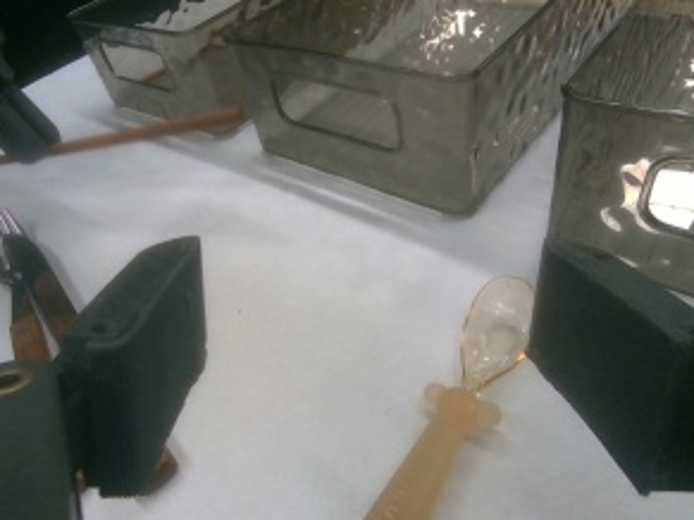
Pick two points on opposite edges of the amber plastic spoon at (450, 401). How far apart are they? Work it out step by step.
Physical span ≈ 2.7 cm
Endpoints: (425, 390), (494, 422)
Apparent span = √((494 - 425)² + (422 - 390)²) = 76 px
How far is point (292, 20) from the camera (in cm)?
32.6
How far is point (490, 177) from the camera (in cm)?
25.8
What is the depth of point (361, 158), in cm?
27.4
